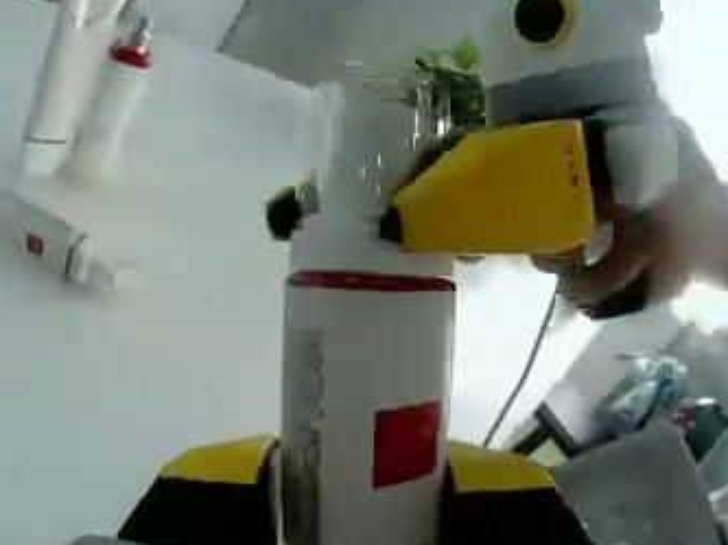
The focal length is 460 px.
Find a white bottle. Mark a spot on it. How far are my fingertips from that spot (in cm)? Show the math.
Where the fingertips would meet: pixel (353, 410), depth ≈ 12.4 cm
White bottle: pixel (368, 307), depth ≈ 8.0 cm
Forward = object depth - fingertip depth = 8.0 - 12.4 = -4.4 cm
Right of the fingertips ≈ 0.4 cm
Down from the fingertips ≈ -3.7 cm
Distance = sqrt(forward^2 + right^2 + down^2) = sqrt((-4.4)^2 + 0.4^2 + (-3.7)^2) = 5.8 cm
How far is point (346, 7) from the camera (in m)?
2.927
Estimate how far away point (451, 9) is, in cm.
257.2
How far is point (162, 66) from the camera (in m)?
0.817
